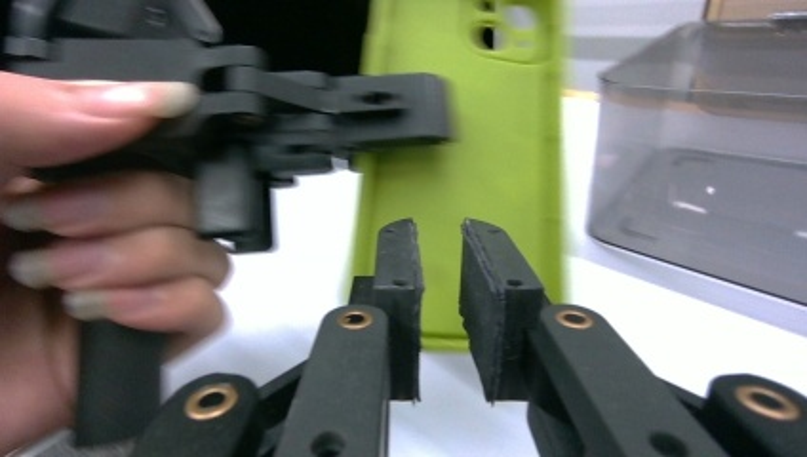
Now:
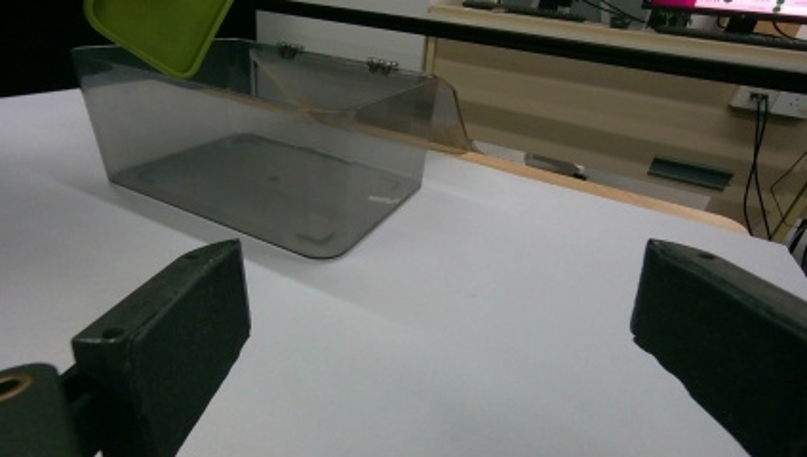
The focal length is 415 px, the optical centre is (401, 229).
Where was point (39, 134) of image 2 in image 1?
hidden
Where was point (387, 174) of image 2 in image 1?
out of view
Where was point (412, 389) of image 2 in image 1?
out of view
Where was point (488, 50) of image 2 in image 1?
out of view
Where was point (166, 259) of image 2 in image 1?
out of view
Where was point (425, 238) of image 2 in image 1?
out of view
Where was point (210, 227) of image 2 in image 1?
out of view
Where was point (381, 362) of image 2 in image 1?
out of view
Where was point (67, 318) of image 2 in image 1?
out of view
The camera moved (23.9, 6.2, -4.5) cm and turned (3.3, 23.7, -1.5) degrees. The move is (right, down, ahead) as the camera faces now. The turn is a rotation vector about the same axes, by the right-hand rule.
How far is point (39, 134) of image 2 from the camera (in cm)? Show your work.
Same point in image 1: hidden, so can't triangulate
Depth by eye ≈ 40.3 cm
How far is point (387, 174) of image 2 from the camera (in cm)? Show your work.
Same point in image 1: out of view, so can't triangulate
Depth by eye ≈ 30.0 cm
